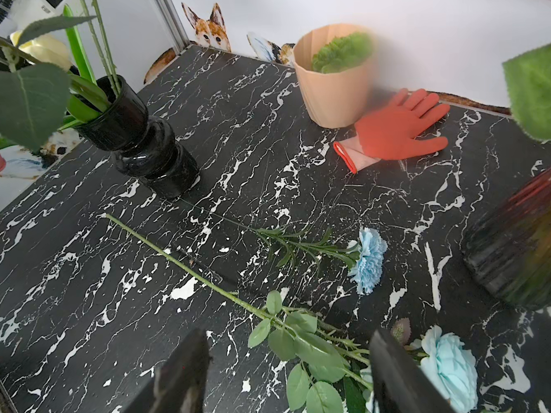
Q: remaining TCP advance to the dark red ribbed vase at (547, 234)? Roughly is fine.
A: 13cm.
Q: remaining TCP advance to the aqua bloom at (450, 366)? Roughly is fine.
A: 9cm.
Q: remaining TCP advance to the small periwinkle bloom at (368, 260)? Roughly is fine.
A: 21cm.
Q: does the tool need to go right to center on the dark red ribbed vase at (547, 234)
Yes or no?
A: Yes.
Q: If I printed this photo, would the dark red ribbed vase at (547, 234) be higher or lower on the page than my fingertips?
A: Higher.
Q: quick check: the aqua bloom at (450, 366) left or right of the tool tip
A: Right.
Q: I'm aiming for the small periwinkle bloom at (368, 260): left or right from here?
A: Right.
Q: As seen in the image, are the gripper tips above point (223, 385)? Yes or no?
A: Yes.
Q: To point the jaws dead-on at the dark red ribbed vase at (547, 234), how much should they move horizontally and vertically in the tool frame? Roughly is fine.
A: 22cm to the right, then 5cm down.
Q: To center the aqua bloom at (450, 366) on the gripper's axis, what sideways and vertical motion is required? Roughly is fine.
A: 14cm to the right, then 16cm down.
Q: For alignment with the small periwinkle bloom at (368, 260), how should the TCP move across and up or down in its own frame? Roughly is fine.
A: 10cm to the right, then 15cm down.
